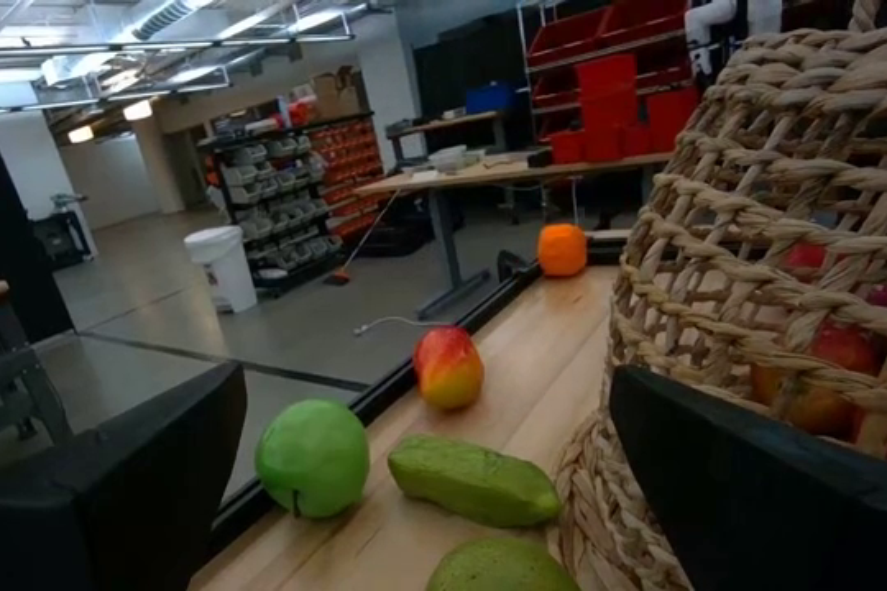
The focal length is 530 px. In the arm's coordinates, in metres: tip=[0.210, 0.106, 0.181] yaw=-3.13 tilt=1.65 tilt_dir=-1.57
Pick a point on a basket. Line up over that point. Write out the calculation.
Basket: pixel (787, 178)
Going straight down, the gripper lands: below the picture
Error right in the picture ~ 0.133 m
Error up in the picture ~ 0.089 m
Picture right, in the arm's axes = (cos(yaw), sin(yaw)) = (cos(-3.13), sin(-3.13)) = (-1.000, -0.012)
Picture up, in the arm's axes = (-sin(yaw), cos(yaw)) = (0.012, -1.000)
Move = error right * picture right + error up * picture up = 0.133 * (-1.000, -0.012) + 0.089 * (0.012, -1.000) = (-0.132, -0.091) m
Target = tip + move = (0.210, 0.106) + (-0.132, -0.091) = (0.078, 0.015) m
Length of the move = sqrt((-0.132)**2 + (-0.091)**2) = 0.160 m
Already lined up (within 0.02 m)? 0.160 >= 0.02, so no
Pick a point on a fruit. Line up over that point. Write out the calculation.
Fruit: pixel (312, 450)
Going straight down, the gripper lands: below the picture
Error right in the picture ~ -0.091 m
Error up in the picture ~ 0.221 m
Picture right, in the arm's axes = (cos(yaw), sin(yaw)) = (cos(-3.13), sin(-3.13)) = (-1.000, -0.012)
Picture up, in the arm's axes = (-sin(yaw), cos(yaw)) = (0.012, -1.000)
Move = error right * picture right + error up * picture up = -0.091 * (-1.000, -0.012) + 0.221 * (0.012, -1.000) = (0.094, -0.220) m
Target = tip + move = (0.210, 0.106) + (0.094, -0.220) = (0.304, -0.114) m
Length of the move = sqrt(0.094**2 + (-0.220)**2) = 0.239 m
Already lined up (within 0.02 m)? 0.239 >= 0.02, so no
